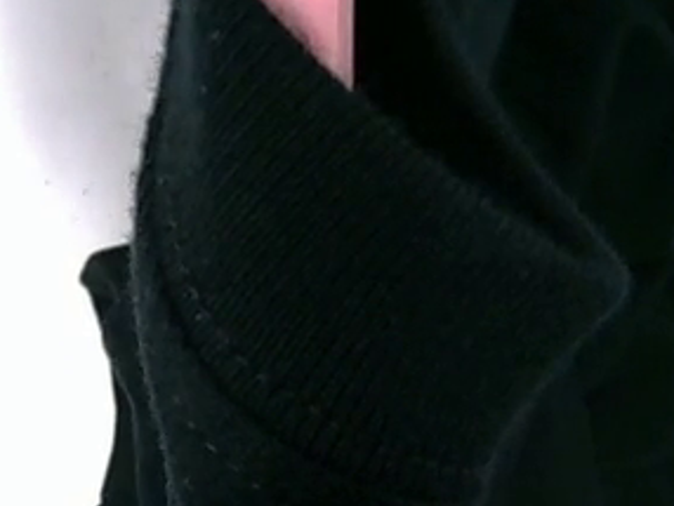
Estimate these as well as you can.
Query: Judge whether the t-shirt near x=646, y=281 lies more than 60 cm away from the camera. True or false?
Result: False.
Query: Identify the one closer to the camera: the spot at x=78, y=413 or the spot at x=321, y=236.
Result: The spot at x=321, y=236.
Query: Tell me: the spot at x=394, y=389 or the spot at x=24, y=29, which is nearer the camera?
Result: The spot at x=394, y=389.
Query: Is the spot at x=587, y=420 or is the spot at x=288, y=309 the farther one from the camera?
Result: The spot at x=587, y=420.
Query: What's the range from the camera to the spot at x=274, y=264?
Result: Around 7.6 cm.
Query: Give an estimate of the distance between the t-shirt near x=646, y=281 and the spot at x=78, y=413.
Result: Around 24.1 cm.
